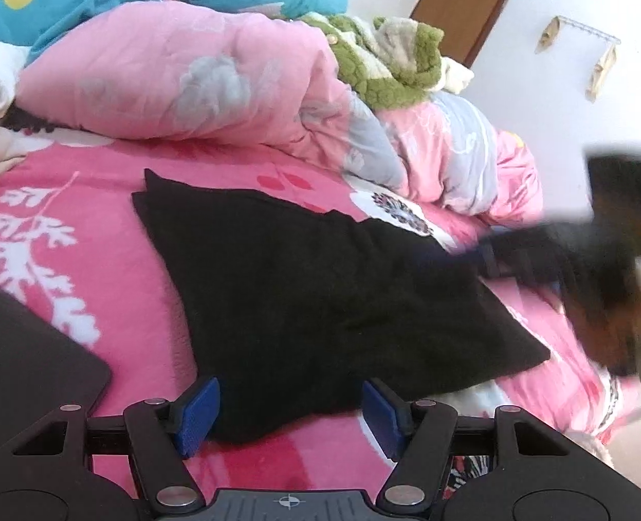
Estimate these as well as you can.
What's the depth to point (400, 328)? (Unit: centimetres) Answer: Roughly 32.5 cm from the viewpoint.
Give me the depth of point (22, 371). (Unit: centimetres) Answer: Around 12.6 cm.
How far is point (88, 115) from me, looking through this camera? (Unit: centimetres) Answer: About 34.3 cm from the camera.
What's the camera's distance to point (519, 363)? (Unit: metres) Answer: Close to 0.376 m.
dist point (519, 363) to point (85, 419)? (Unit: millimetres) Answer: The distance is about 415 mm.
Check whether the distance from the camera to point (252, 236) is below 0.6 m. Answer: Yes
